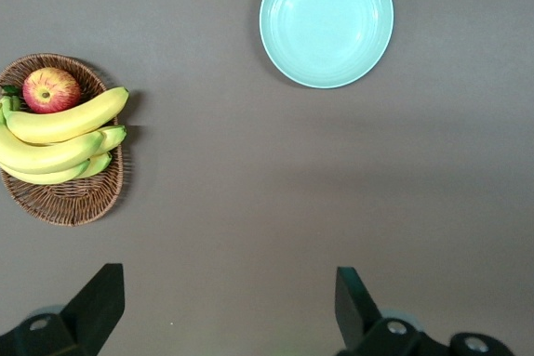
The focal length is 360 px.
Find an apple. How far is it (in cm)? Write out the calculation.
Location: (50, 88)
Opposite edges: (51, 67), (51, 112)
Span in pixels = 112 - 67 = 45 px
Actual span ≈ 6.5 cm
Distance = focal length × actual span / span in pixels = 360 × 6.5 / 45 = 52.0 cm
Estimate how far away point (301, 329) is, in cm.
66.6
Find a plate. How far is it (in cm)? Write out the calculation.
Location: (326, 21)
Opposite edges: (260, 18), (393, 18)
Span in pixels = 393 - 260 = 133 px
Actual span ≈ 19.7 cm
Distance = focal length × actual span / span in pixels = 360 × 19.7 / 133 = 53.3 cm
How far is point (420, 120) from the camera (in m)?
0.58
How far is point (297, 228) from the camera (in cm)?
62.6
